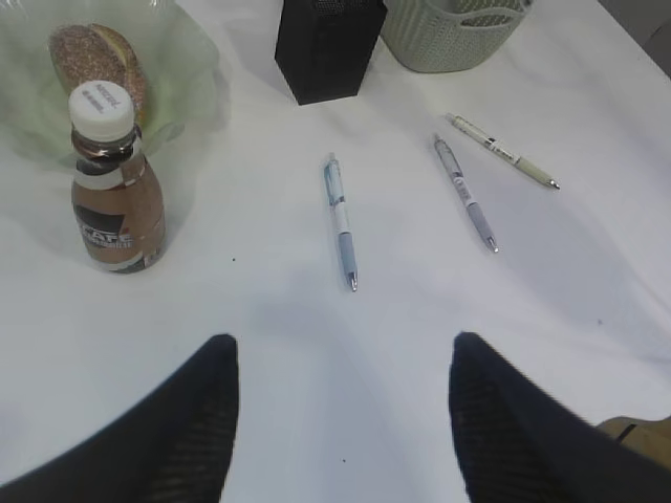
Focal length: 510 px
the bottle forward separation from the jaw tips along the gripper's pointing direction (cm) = 21.0
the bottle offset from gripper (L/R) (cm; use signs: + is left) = 14.1
